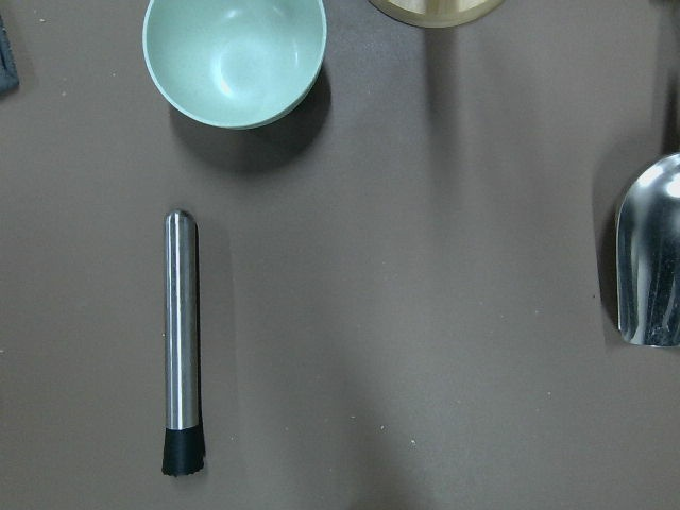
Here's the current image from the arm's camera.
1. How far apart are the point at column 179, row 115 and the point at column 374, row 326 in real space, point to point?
~23.9 centimetres
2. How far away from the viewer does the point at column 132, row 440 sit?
~40.8 centimetres
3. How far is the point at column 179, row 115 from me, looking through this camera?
~41.1 centimetres
